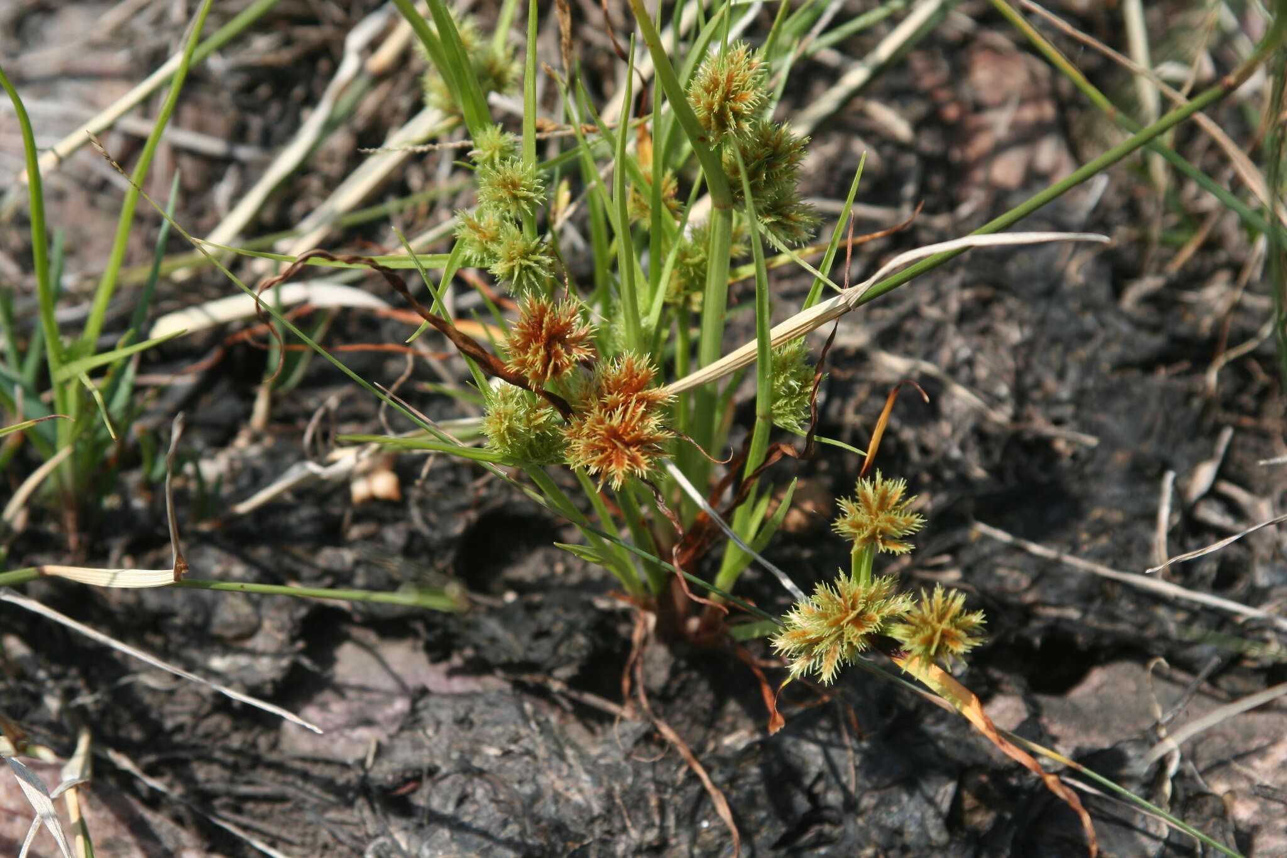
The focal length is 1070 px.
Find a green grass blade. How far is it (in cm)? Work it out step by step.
Position in the image: (836, 237)
Edge pixels: (807, 309), (866, 153)
Size in the image = √((866 − 807)² + (309 − 153)²) = 167 px
True size ≈ 1.5 cm
Depth = focal length × true size ÷ size in the image = 1070 × 1.5 ÷ 167 = 9.6 cm
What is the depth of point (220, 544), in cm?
13.8
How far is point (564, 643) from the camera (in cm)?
12.6
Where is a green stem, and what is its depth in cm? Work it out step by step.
Position in the image: (585, 529)
Edge pixels: (529, 466), (648, 599)
Size in the image = √((648 − 529)² + (599 − 466)²) = 178 px
True size ≈ 1.7 cm
Depth = focal length × true size ÷ size in the image = 1070 × 1.7 ÷ 178 = 10.2 cm
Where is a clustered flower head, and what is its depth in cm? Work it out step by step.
Position in the image: (875, 598)
Edge pixels: (832, 681), (914, 498)
Size in the image = √((914 − 832)² + (681 − 498)²) = 201 px
True size ≈ 1.7 cm
Depth = focal length × true size ÷ size in the image = 1070 × 1.7 ÷ 201 = 9.0 cm
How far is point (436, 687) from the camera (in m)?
0.132
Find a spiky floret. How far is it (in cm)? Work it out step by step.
Position in the image: (838, 624)
Edge pixels: (785, 656), (896, 584)
Size in the image = √((896 − 785)² + (656 − 584)²) = 132 px
True size ≈ 1.1 cm
Depth = focal length × true size ÷ size in the image = 1070 × 1.1 ÷ 132 = 8.9 cm
